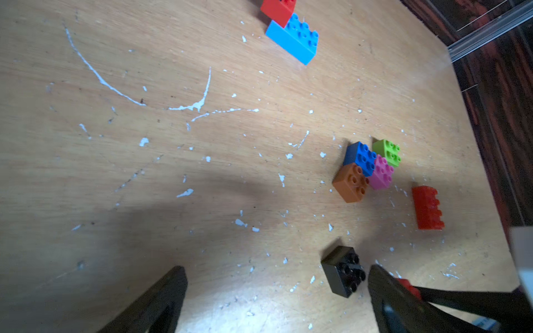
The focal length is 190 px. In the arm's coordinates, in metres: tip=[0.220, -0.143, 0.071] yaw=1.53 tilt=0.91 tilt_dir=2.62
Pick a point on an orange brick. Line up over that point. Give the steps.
Orange brick: pixel (350, 183)
Spot straight below the gripper: (230, 258)
Gap right in the picture: about 0.124 m
Gap up in the picture: about 0.068 m
Picture right, in the arm's axes = (cos(yaw), sin(yaw)) = (cos(1.53), sin(1.53)) = (0.041, 0.999)
Picture up, in the arm's axes = (-sin(yaw), cos(yaw)) = (-0.999, 0.041)
Move = gap right * picture right + gap up * picture up = 0.124 * (0.041, 0.999) + 0.068 * (-0.999, 0.041) = (-0.063, 0.127) m
New position = tip + move = (0.220, -0.143) + (-0.063, 0.127) = (0.157, -0.016) m
Distance to move = sqrt((-0.063)^2 + 0.127^2) = 0.142 m
Lined up before moving (within 0.02 m)? 0.142 >= 0.02, so no
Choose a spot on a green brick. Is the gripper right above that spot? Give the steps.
Green brick: pixel (384, 147)
Spot straight below the gripper: (230, 258)
Gap right in the picture: about 0.206 m
Gap up in the picture: about 0.127 m
Picture right, in the arm's axes = (cos(yaw), sin(yaw)) = (cos(1.53), sin(1.53)) = (0.041, 0.999)
Picture up, in the arm's axes = (-sin(yaw), cos(yaw)) = (-0.999, 0.041)
Move = gap right * picture right + gap up * picture up = 0.206 * (0.041, 0.999) + 0.127 * (-0.999, 0.041) = (-0.118, 0.211) m
New position = tip + move = (0.220, -0.143) + (-0.118, 0.211) = (0.102, 0.068) m
Distance to move = sqrt((-0.118)^2 + 0.211^2) = 0.242 m
Lined up (within 0.02 m)? 0.242 >= 0.02, so no
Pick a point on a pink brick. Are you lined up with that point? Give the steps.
Pink brick: pixel (380, 179)
Spot straight below the gripper: (230, 258)
Gap right in the picture: about 0.185 m
Gap up in the picture: about 0.080 m
Picture right, in the arm's axes = (cos(yaw), sin(yaw)) = (cos(1.53), sin(1.53)) = (0.041, 0.999)
Picture up, in the arm's axes = (-sin(yaw), cos(yaw)) = (-0.999, 0.041)
Move = gap right * picture right + gap up * picture up = 0.185 * (0.041, 0.999) + 0.080 * (-0.999, 0.041) = (-0.072, 0.188) m
New position = tip + move = (0.220, -0.143) + (-0.072, 0.188) = (0.148, 0.045) m
Distance to move = sqrt((-0.072)^2 + 0.188^2) = 0.201 m
Lined up (within 0.02 m)? 0.201 >= 0.02, so no
